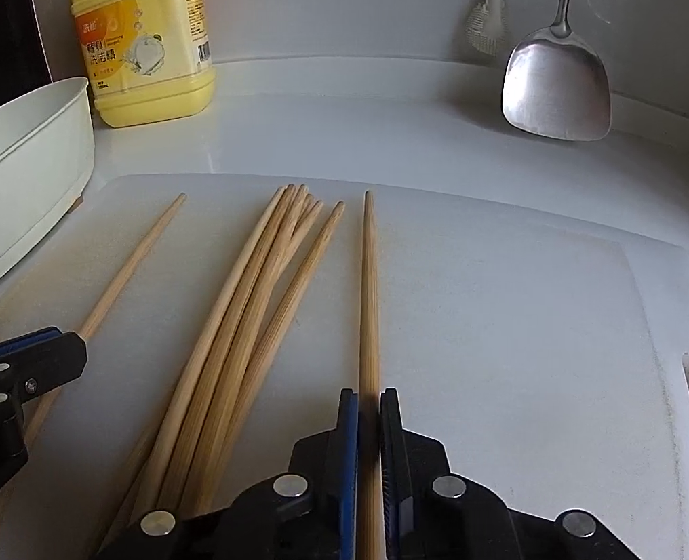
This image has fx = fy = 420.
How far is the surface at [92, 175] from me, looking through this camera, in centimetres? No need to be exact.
I'd say 30 cm.
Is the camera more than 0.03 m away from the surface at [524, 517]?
Yes
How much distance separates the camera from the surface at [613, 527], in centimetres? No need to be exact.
I'd say 9 cm.
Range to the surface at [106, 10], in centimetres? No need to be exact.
It's 29 cm away.
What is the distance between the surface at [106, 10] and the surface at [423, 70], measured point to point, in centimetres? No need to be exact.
Somewhere around 31 cm.
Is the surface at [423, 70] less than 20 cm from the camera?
No
